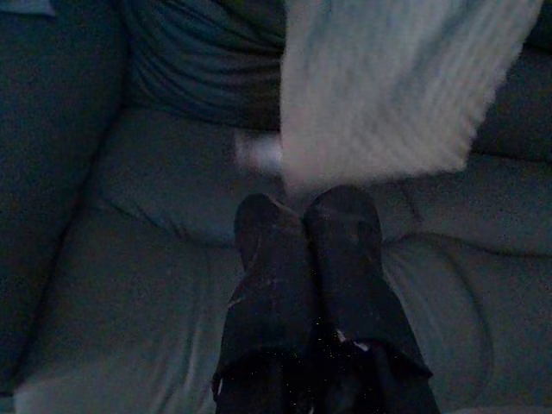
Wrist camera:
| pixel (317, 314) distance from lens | 6.1 cm |
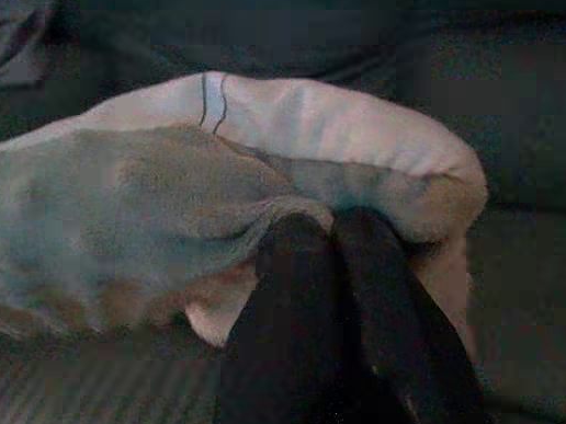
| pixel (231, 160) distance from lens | 11.0 cm |
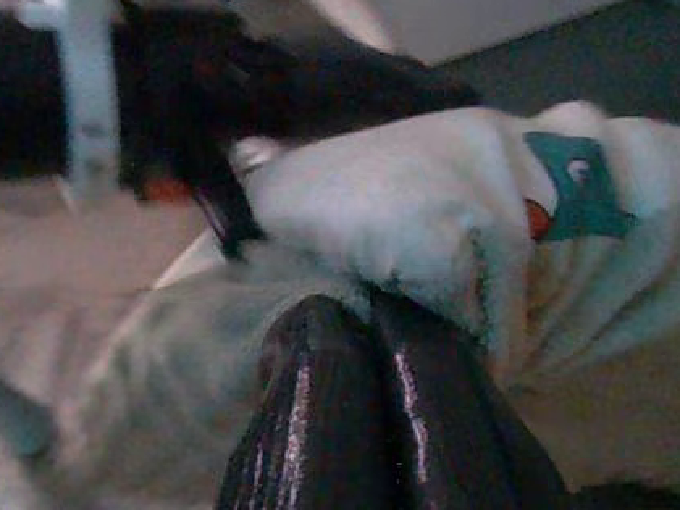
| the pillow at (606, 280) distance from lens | 10.7 cm |
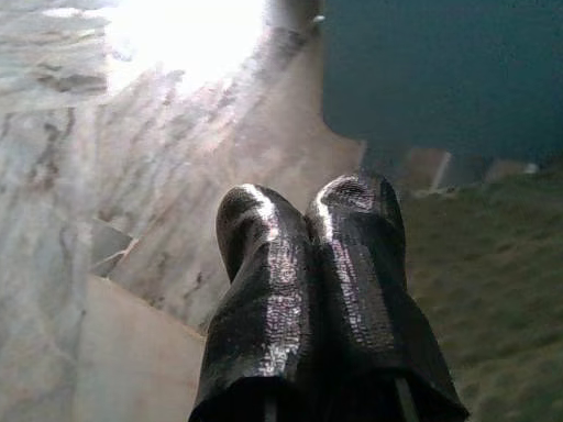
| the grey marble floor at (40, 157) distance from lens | 95.7 cm |
